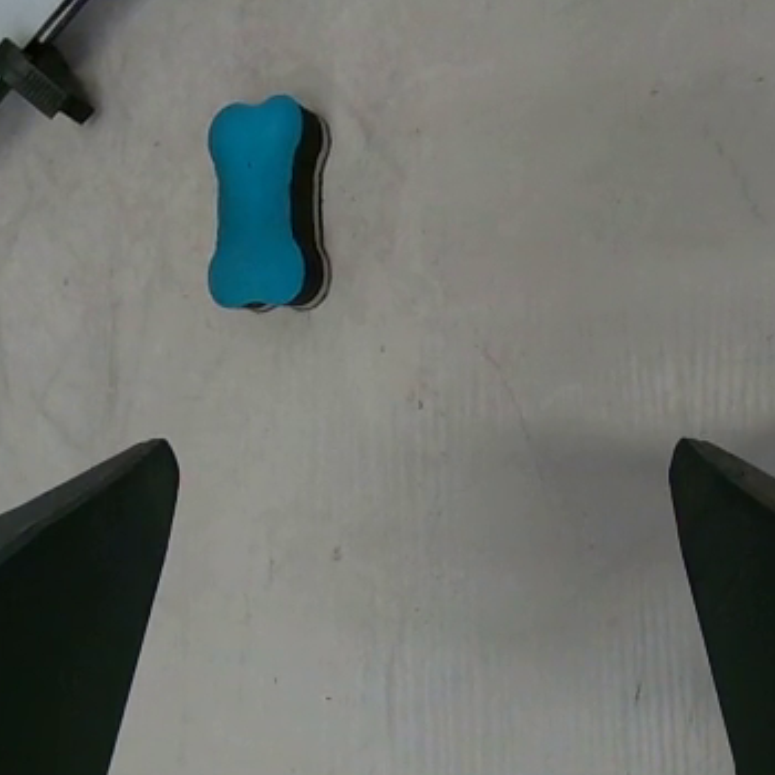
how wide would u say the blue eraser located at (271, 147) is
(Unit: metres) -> Looks like 0.035m.
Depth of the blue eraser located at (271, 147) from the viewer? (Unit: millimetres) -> Approximately 294mm.
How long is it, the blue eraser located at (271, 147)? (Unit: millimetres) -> I'd guess 72mm.
